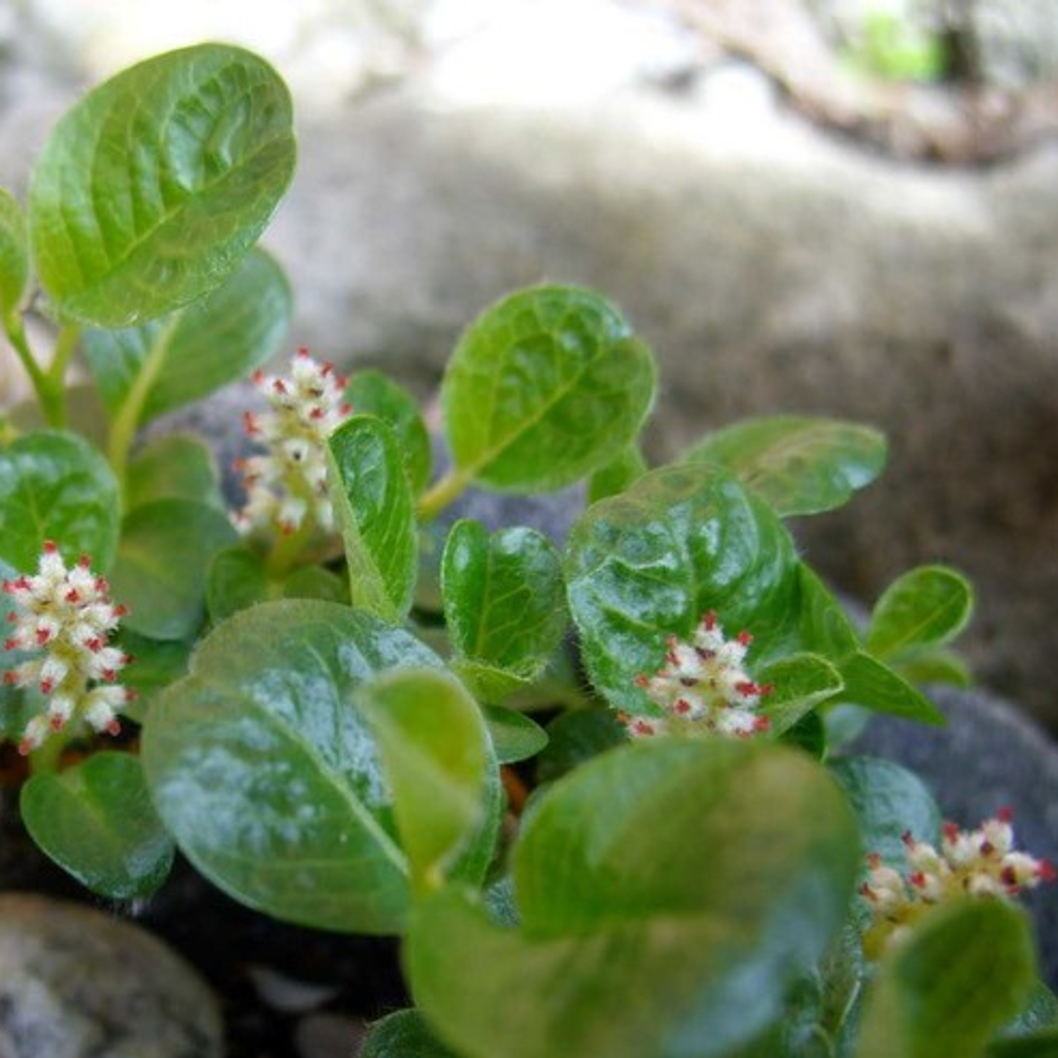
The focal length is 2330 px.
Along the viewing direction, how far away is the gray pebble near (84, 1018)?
8.3 in

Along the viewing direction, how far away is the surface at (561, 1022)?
5.6 in

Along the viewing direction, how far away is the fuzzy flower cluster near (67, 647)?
7.2 in

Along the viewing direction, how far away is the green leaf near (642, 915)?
5.8 in

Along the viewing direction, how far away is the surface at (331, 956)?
9.0 in

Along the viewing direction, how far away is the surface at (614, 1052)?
5.4 in

